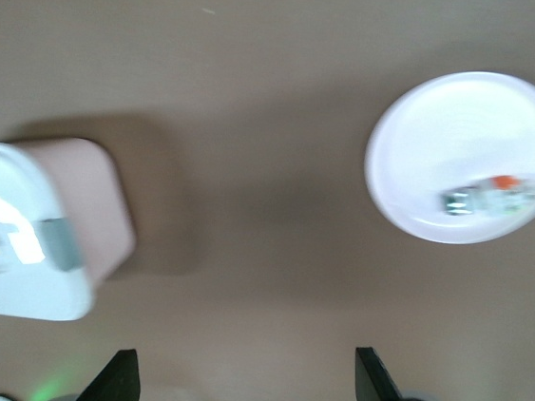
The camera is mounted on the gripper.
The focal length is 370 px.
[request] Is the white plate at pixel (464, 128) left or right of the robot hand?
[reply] Right.
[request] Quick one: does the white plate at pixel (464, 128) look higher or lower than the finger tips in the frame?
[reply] Higher.
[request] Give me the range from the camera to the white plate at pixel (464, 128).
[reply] 37.5 cm.
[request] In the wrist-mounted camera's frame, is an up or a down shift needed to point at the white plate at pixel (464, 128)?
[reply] Up.
